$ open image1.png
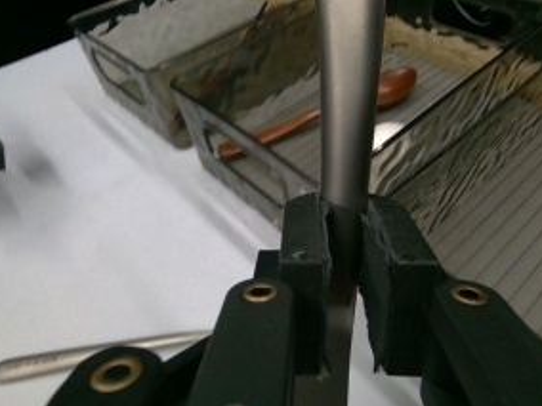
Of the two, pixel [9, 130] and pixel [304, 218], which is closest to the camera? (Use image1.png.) Pixel [304, 218]
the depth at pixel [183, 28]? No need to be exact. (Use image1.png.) 0.47m
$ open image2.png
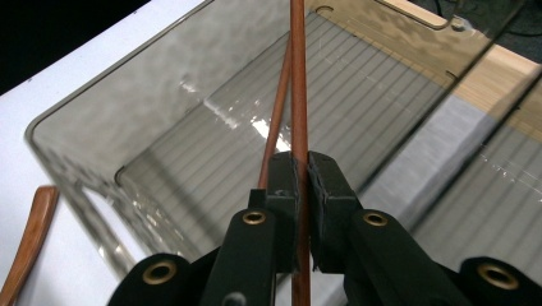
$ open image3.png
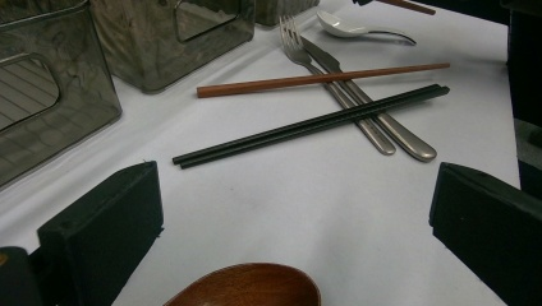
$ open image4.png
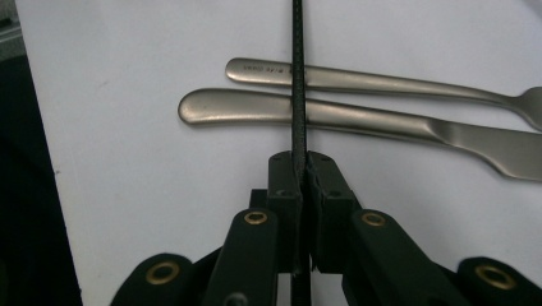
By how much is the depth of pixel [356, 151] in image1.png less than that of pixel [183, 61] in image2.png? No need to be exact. 0.11m
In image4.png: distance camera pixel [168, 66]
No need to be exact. 0.14m
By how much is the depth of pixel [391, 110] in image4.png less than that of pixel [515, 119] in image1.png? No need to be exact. 0.13m
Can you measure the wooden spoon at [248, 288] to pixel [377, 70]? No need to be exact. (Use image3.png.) 0.23m
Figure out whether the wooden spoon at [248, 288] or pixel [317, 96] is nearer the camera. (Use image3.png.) The wooden spoon at [248, 288]
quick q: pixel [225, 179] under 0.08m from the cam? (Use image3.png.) No
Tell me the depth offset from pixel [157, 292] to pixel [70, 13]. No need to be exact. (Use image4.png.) 0.10m
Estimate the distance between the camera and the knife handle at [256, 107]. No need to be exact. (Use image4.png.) 0.12m
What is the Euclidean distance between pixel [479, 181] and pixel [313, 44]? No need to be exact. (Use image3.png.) 0.27m
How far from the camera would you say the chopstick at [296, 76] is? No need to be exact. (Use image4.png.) 0.12m
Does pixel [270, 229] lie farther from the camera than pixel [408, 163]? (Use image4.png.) No
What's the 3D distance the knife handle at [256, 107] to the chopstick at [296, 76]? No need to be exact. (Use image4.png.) 0.02m
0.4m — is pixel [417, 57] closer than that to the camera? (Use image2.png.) Yes
